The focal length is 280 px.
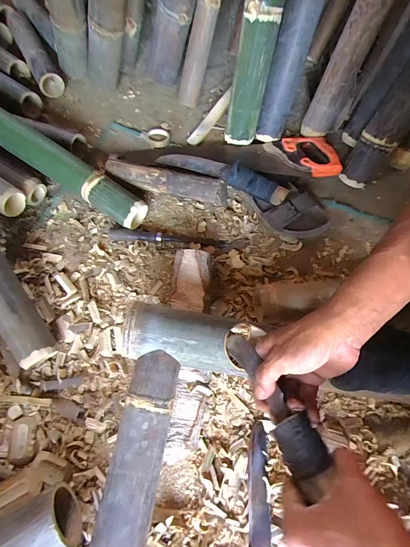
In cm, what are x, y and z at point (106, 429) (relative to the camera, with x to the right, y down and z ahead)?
(-16.0, 25.2, 45.3)

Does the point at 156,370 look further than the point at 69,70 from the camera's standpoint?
No

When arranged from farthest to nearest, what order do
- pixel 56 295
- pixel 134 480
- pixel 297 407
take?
pixel 56 295
pixel 134 480
pixel 297 407

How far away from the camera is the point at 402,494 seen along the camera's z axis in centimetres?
41.9

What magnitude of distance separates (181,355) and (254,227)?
32.2 cm

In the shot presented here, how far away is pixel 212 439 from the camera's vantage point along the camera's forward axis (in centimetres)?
45.1

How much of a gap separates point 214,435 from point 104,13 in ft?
2.70

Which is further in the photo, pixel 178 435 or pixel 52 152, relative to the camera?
pixel 52 152

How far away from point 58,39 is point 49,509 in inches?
35.52

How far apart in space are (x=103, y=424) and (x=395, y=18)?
87.8cm

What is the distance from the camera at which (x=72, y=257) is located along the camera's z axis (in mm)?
562

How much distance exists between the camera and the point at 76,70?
0.71m

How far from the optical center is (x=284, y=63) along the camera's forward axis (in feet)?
1.80

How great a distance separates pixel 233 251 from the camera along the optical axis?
22.32 inches

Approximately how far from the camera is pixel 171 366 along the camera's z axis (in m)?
0.39

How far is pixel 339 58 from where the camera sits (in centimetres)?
55.4

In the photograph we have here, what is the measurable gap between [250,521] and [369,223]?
57.5cm

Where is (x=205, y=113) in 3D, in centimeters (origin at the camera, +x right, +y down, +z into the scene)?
(0.1, -39.6, 69.9)

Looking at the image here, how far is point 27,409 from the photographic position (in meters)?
0.46

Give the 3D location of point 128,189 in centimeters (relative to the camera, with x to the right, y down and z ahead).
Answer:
(-16.3, -18.0, 60.1)

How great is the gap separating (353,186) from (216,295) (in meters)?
0.38

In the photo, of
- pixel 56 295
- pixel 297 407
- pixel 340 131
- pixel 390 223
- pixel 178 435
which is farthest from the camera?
pixel 340 131

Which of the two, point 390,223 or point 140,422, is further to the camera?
point 390,223
